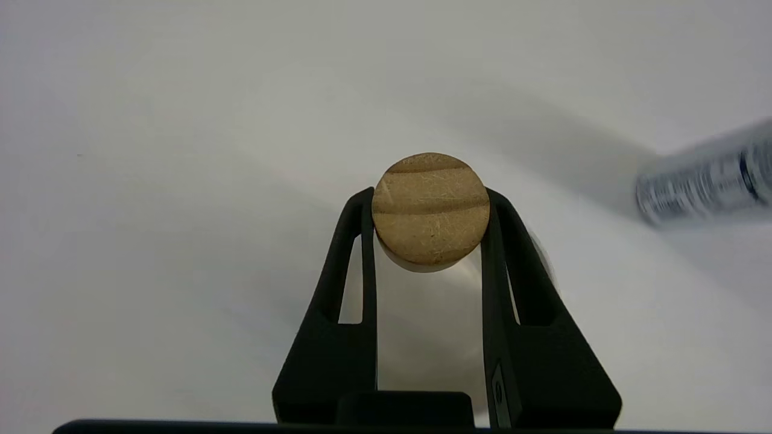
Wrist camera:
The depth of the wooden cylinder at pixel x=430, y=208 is 5 in.
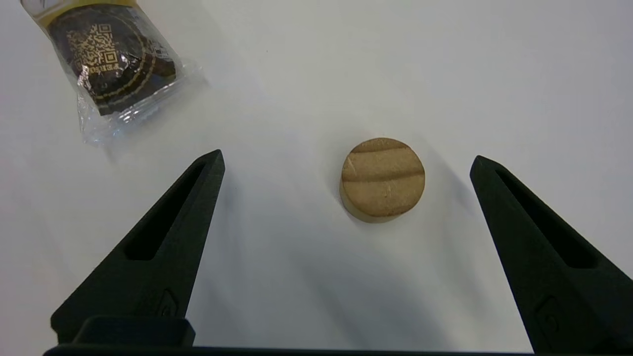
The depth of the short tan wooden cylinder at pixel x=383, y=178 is 5 in.
